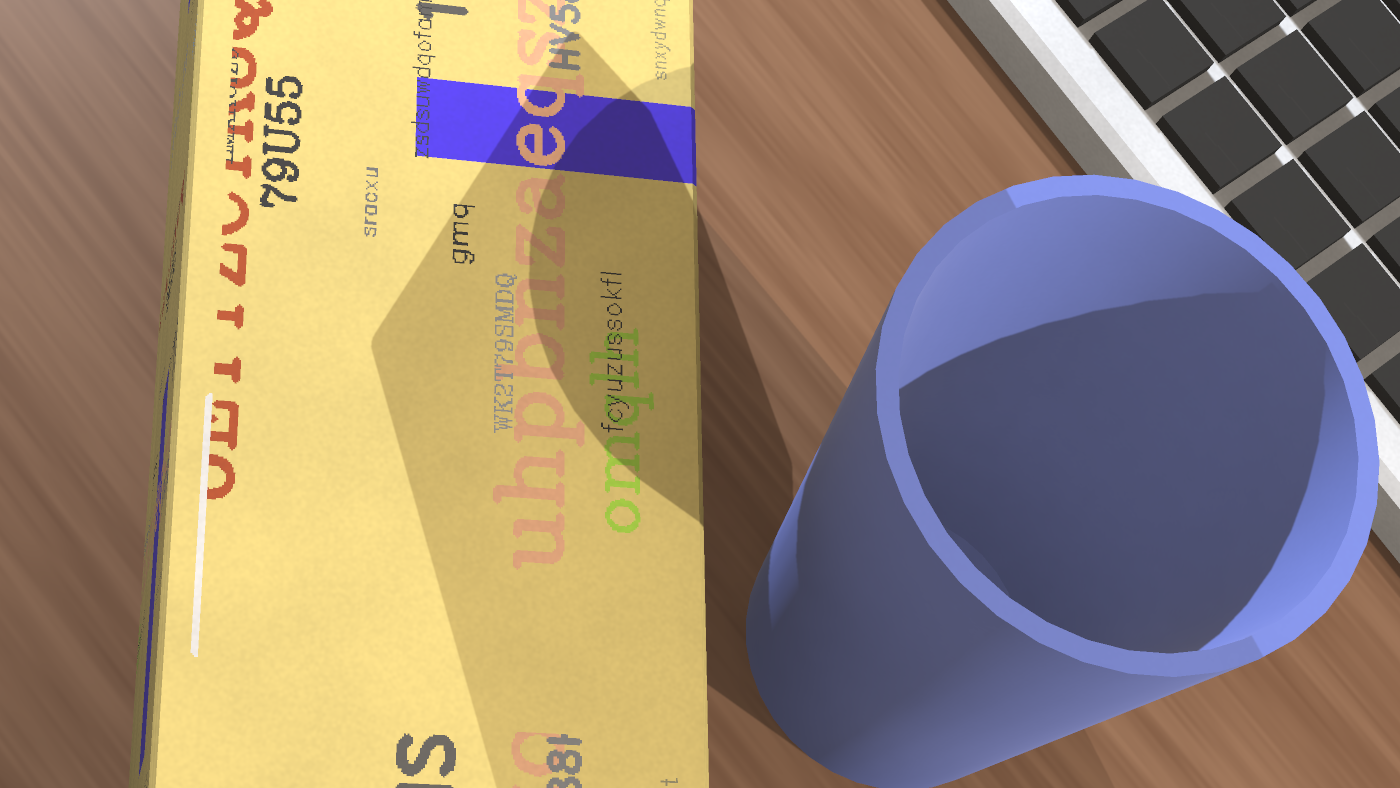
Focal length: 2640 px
How far apart, point to point, are the cup at (1071, 476) and the surface at (1141, 260)? Tell me briefly.
Somewhere around 53 millimetres.
Camera distance of the cup at (1071, 476)? Tell me briefly.
Maybe 405 millimetres.
Please compute the straight-line distance between the surface at (1001, 585) and the surface at (1261, 580). Tell me briefly.
79 millimetres or so.
What's the z-distance of the surface at (471, 712) from the camera? Tell me briefly.
339 millimetres, roughly.
